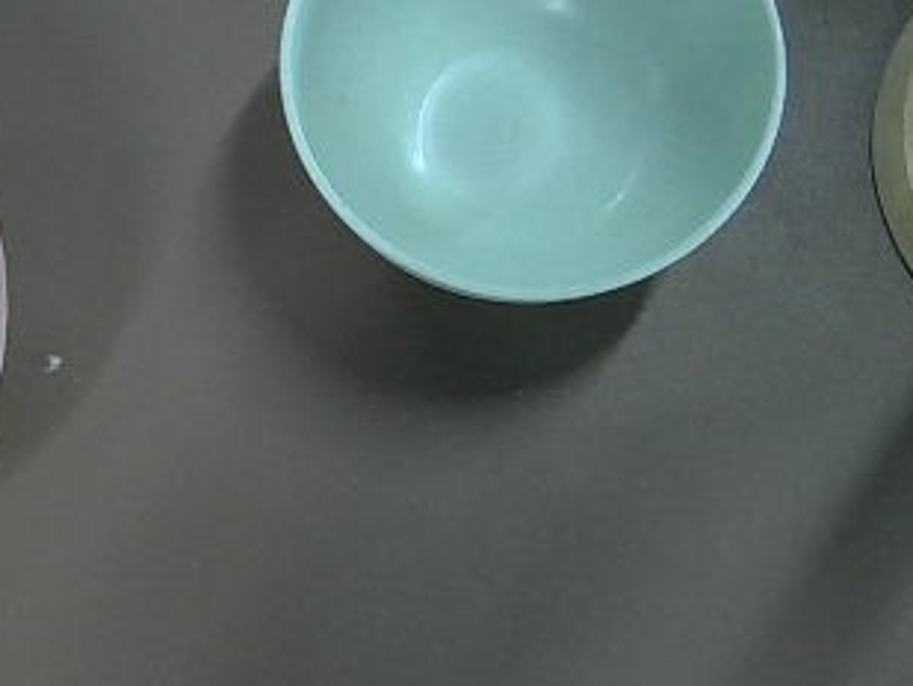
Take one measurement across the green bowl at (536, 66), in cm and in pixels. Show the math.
True size ≈ 13.4 cm
Opposite edges: (282, 68), (784, 68)
Apparent size = 784 - 282 = 502 px
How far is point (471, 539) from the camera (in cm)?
39.7
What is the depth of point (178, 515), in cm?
40.5
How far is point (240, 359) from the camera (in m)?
0.414
